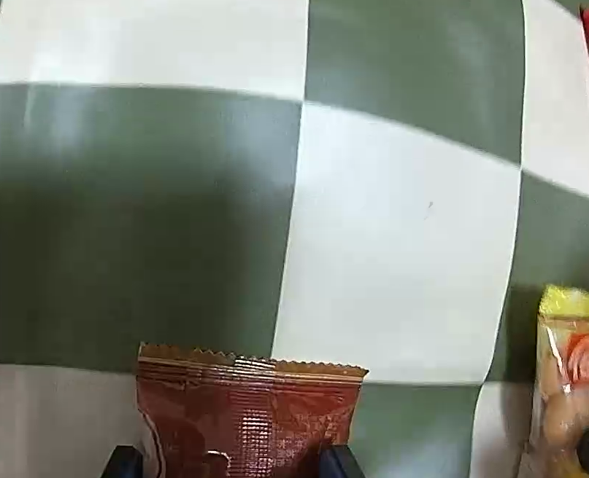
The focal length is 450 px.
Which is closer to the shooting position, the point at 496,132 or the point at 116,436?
the point at 116,436

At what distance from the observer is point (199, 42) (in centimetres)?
9.6

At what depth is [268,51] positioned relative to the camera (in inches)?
3.99

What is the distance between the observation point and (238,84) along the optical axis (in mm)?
100

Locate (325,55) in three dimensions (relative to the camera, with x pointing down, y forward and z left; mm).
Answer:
(-46, 106, -9)

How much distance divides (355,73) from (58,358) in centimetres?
10.2

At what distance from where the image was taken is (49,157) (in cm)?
8.8

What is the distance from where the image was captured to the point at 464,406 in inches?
5.02

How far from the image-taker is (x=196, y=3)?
9.5 centimetres

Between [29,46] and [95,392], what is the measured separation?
87 millimetres

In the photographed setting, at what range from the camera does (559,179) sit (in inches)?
5.13

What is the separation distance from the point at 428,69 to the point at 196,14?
0.06m

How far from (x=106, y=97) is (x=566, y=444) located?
164 mm

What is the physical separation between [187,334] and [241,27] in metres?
0.08

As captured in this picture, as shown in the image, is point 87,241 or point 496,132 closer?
point 87,241

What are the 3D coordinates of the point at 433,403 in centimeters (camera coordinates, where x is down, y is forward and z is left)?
(4.7, 12.4, -4.3)

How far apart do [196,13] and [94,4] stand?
0.02m

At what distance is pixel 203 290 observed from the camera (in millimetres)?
102

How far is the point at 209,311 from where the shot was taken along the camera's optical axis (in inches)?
4.06

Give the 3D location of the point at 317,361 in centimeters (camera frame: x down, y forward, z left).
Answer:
(3.1, 11.2, -0.6)

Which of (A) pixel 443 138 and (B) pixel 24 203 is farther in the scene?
(A) pixel 443 138
